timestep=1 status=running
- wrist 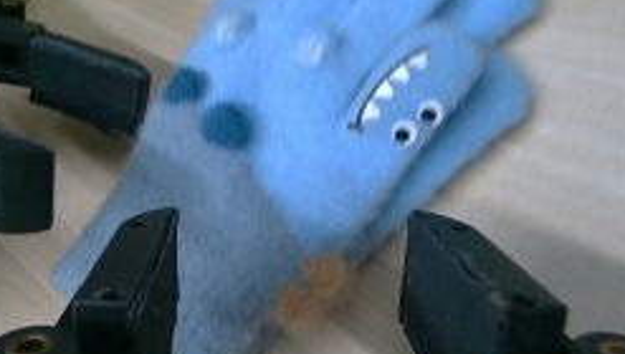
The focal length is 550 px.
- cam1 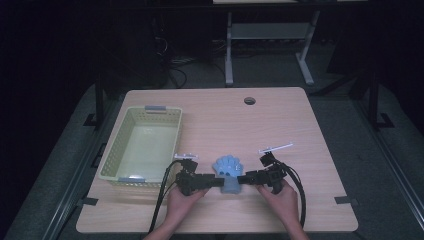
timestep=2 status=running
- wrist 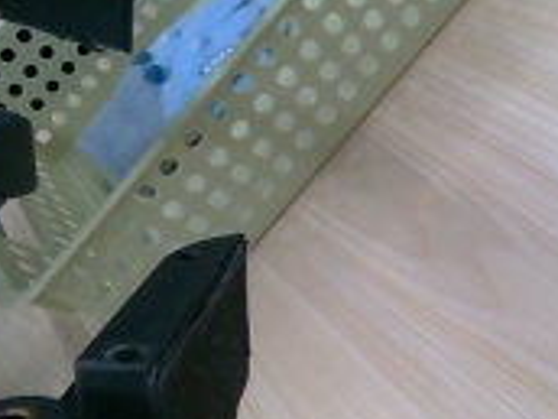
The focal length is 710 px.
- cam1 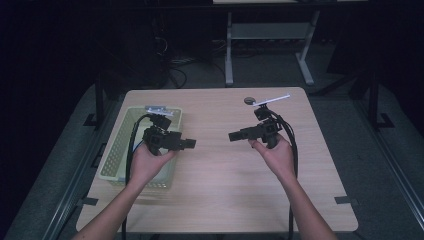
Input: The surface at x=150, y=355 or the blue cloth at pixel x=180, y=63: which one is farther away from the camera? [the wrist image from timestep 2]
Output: the blue cloth at pixel x=180, y=63
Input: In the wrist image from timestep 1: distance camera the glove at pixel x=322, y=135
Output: 13.6 centimeters
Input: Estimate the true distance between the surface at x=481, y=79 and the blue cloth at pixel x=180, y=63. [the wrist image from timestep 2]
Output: 18.3 centimeters
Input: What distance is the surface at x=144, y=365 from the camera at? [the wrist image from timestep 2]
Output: 6.8 centimeters
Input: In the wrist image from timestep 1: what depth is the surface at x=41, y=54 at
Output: 16.4 centimeters
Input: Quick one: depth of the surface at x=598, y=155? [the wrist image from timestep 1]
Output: 12.5 centimeters
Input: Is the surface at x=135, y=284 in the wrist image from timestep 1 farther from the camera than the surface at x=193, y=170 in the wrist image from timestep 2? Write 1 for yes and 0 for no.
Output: 0
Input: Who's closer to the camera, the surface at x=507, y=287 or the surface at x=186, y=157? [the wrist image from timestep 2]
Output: the surface at x=507, y=287
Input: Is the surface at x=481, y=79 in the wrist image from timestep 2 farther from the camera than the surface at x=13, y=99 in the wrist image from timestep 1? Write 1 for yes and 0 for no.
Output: 1
